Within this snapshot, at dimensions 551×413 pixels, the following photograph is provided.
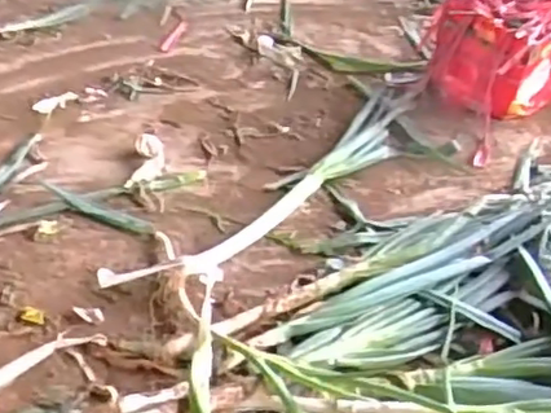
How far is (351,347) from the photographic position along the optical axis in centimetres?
110.7

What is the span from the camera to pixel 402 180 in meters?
1.506

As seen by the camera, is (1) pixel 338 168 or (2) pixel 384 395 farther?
(1) pixel 338 168

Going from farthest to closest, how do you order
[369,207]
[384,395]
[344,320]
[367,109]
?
[367,109], [369,207], [344,320], [384,395]

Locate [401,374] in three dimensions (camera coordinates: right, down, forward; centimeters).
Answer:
(18.0, 24.0, 108.0)

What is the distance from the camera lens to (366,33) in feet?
6.949

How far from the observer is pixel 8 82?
1769 mm

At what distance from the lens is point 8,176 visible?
1450 millimetres

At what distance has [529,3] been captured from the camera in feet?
5.466

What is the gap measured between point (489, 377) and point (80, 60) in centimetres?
128.8

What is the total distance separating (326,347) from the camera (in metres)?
1.093

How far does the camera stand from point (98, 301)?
1.203 m

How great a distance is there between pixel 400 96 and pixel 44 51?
90.4 cm

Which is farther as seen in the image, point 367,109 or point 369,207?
point 367,109

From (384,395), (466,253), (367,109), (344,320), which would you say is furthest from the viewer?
(367,109)

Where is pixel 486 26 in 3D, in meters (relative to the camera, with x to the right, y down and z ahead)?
(0.467, -0.397, 1.636)

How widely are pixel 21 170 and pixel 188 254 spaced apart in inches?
16.48

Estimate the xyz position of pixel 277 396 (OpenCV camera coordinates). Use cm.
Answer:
(0.3, 25.4, 101.8)

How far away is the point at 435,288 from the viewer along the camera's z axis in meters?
1.227

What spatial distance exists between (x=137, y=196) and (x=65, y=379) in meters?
0.447

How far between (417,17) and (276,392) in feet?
4.851

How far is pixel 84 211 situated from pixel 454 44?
91.6cm

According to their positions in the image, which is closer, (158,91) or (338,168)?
(338,168)
